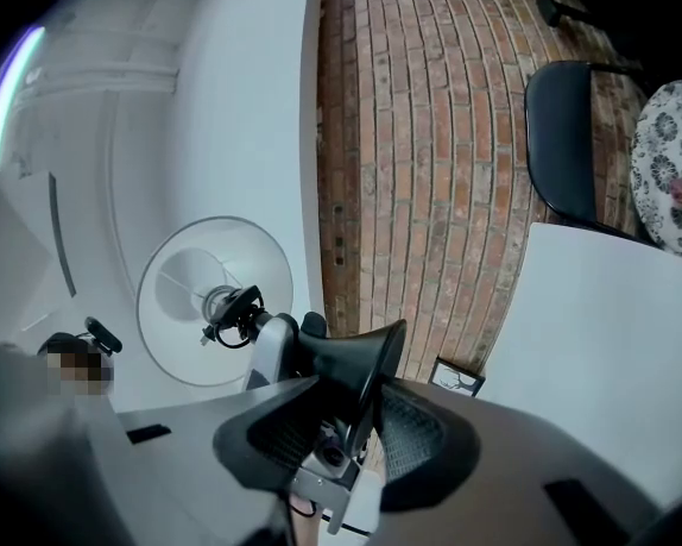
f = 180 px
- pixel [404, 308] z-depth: 618 mm
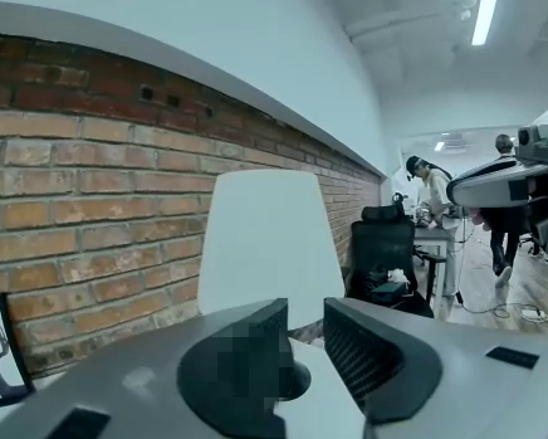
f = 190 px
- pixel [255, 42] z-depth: 463 mm
